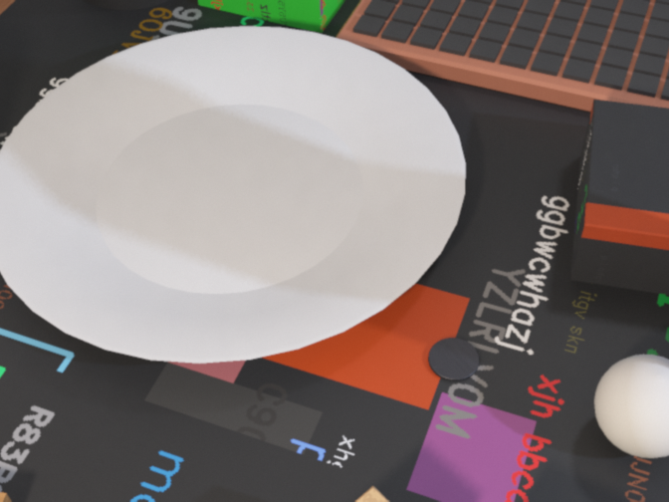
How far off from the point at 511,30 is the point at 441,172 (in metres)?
0.14

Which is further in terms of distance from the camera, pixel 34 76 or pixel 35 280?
pixel 34 76

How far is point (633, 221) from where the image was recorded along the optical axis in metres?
0.43

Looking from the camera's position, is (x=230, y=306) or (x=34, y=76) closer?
(x=230, y=306)

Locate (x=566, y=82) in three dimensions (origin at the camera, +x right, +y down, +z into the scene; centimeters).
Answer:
(13.7, -9.9, 54.1)

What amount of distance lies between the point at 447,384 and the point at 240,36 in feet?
0.88

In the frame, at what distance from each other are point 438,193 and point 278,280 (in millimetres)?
95

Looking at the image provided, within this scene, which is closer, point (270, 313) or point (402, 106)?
point (270, 313)

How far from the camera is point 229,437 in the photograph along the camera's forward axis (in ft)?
1.33

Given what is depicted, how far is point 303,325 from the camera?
42.3 centimetres

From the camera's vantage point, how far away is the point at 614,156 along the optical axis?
45.8cm

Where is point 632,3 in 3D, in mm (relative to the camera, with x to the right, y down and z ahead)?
(190, -158, 587)

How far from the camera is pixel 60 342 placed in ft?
1.45

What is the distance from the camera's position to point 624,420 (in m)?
0.37

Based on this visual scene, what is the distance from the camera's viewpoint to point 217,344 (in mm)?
416

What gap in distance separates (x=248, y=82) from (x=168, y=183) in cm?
9.1

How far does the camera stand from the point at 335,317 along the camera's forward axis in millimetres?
424
